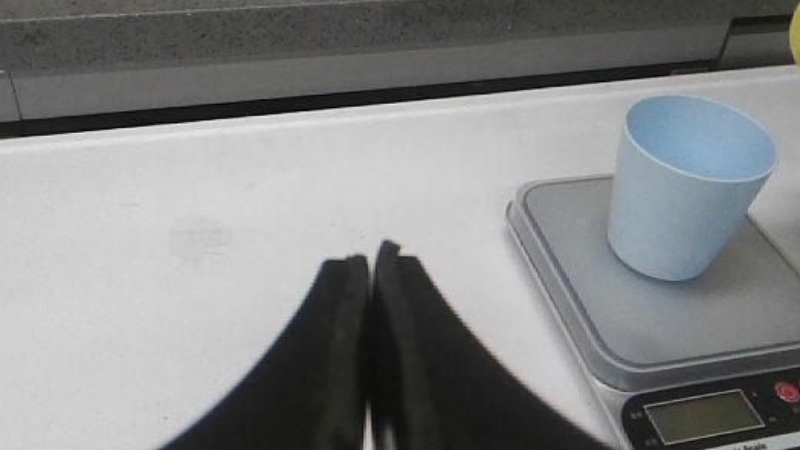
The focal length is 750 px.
Input: What is the true length of the cup at (664,235), not its size in pixels? Answer in mm. Tell me briefly.
Output: A ruler laid along the cup at (664,235) would read about 101 millimetres.
Input: How distant is the scale at (722,377) from the cup at (664,235)? Answer in mm. Tell me briefly.
Output: The estimated distance from the scale at (722,377) to the cup at (664,235) is 77 millimetres.
Input: how far away is the cup at (664,235) from the camera in this shot
Answer in mm. Tell me briefly.
Output: The camera is separated from the cup at (664,235) by 395 millimetres.
